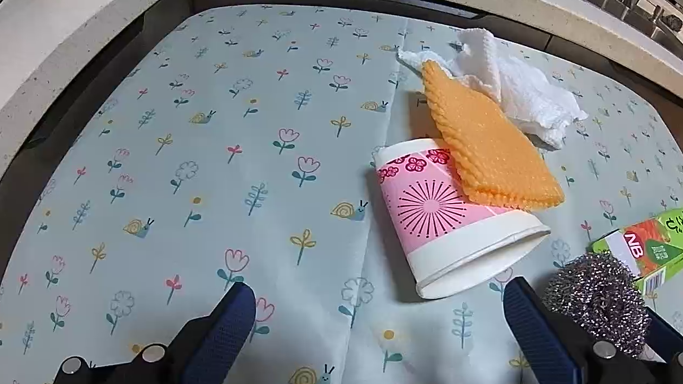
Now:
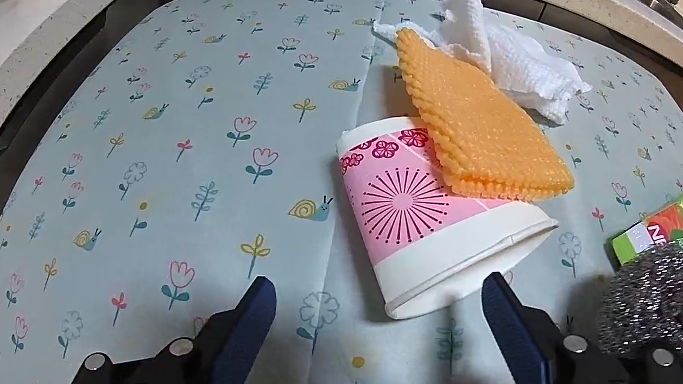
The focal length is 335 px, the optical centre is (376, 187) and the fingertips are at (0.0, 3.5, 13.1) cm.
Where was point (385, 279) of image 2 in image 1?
[416, 265]
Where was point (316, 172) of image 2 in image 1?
[353, 180]
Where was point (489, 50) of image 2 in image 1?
[500, 83]
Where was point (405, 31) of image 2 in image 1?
[429, 63]
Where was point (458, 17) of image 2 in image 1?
[474, 52]
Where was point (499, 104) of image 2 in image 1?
[506, 131]
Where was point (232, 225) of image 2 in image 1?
[281, 221]
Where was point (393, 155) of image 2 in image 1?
[422, 169]
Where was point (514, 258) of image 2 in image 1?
[516, 254]
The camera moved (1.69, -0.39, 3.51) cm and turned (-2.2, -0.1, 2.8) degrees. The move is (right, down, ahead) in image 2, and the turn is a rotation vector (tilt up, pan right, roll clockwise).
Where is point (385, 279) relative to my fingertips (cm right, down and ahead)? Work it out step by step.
Match in image 1: (416, 265)
Lens distortion: small
Without the rotation = (416, 265) rotated by (2.2, 0.1, -2.8) degrees = (420, 250)
Parallax in x = 420 − 385 = 35 px
Pixels from centre = 420 − 376 = 44 px
Depth = (focal length × move right − pixels from centre × move ahead) / parallax = (335 × 1.69 − 44 × 3.51) / 35 = (566.15 − 154.44) / 35 = 411.71 / 35 = 11.8 cm
Right of the camera = (x − centre x) × depth / focal length = (385 − 376) × 11.8 / 335 = 0.3 cm
Down from the camera = (y − centre y) × depth / focal length = (279 − 187) × 11.8 / 335 = 3.2 cm
Offset = (right, down, depth) − fingertips = (0.3, 3.2, 11.8) − (0.0, 3.5, 13.1) = (0.3, -0.3, -1.3) cm
Is that point where the fingertips would close? yes
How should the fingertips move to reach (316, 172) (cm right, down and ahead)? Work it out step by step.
Match in image 1: (353, 180)
Lens distortion: small
Without the rotation = (353, 180) rotated by (2.2, 0.1, -2.8) degrees = (353, 168)
Parallax in x = 353 − 316 = 37 px
Pixels from centre = 353 − 376 = -23 px
Depth = (focal length × move right − pixels from centre × move ahead) / parallax = (335 × 1.69 − (-23) × 3.51) / 37 = (566.15 − (-80.73)) / 37 = 646.88 / 37 = 17.5 cm
Right of the camera = (x − centre x) × depth / focal length = (316 − 376) × 17.5 / 335 = -3.1 cm
Down from the camera = (y − centre y) × depth / focal length = (172 − 187) × 17.5 / 335 = -0.8 cm
Offset = (right, down, depth) − fingertips = (-3.1, -0.8, 17.5) − (0.0, 3.5, 13.1) = (-3.1, -4.3, 4.4) cm
Is that point where the fingertips would close? no
